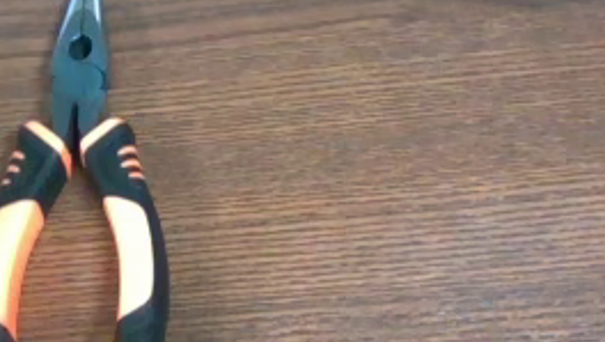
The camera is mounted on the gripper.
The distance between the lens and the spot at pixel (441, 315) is 0.21 m.
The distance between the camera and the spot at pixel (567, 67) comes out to 0.26 m.
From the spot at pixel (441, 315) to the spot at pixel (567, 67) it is 0.10 m.
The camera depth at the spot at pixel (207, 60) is 0.25 m.
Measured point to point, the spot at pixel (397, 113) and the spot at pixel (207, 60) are 0.06 m apart.
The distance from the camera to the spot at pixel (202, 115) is 0.24 m.
